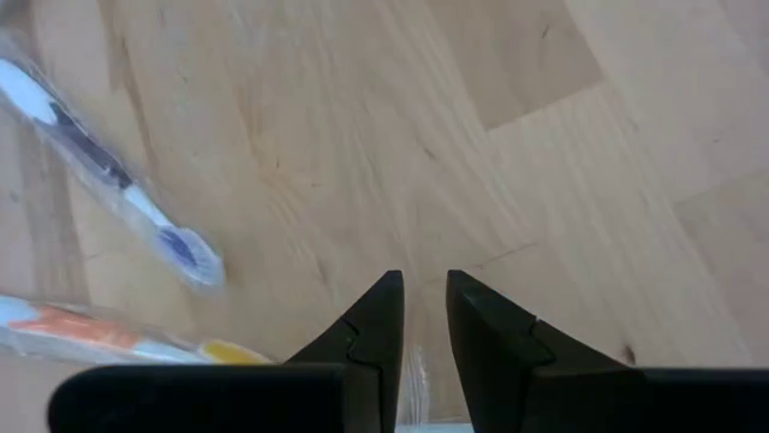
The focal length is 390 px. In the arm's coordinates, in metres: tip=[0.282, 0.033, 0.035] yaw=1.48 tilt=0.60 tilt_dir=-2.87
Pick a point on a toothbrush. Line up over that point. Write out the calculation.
Toothbrush: pixel (188, 253)
Spot straight below the gripper: (438, 286)
Offset right in the picture ≈ -0.105 m
Offset up in the picture ≈ 0.015 m
Picture right, in the arm's axes = (cos(yaw), sin(yaw)) = (cos(1.48), sin(1.48)) = (0.091, 0.996)
Picture up, in the arm's axes = (-sin(yaw), cos(yaw)) = (-0.996, 0.091)
Move = offset right * picture right + offset up * picture up = -0.105 * (0.091, 0.996) + 0.015 * (-0.996, 0.091) = (-0.024, -0.103) m
Goal = tip + move = (0.282, 0.033) + (-0.024, -0.103) = (0.258, -0.070) m
Distance to move = sqrt((-0.024)^2 + (-0.103)^2) = 0.106 m
Lined up to begin with (within 0.02 m)? 0.106 >= 0.02, so no
